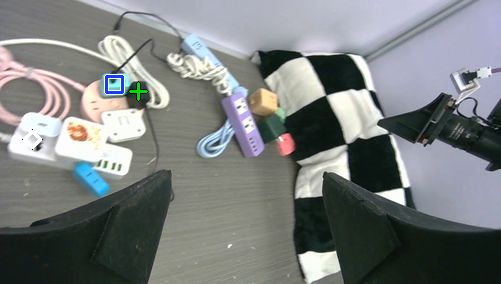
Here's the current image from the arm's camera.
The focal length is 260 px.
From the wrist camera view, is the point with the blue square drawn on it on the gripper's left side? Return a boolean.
True
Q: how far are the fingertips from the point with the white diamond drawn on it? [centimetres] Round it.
38 cm.
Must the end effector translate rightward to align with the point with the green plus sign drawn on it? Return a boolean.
False
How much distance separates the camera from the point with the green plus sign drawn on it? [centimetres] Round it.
44 cm.
